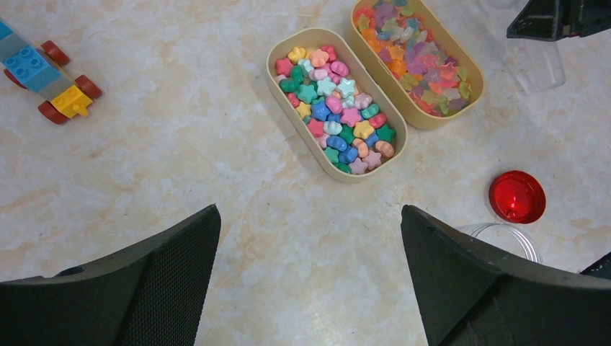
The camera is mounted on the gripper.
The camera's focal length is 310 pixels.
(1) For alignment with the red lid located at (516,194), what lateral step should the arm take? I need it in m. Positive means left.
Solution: -0.253
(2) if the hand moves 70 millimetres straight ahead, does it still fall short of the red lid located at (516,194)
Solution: yes
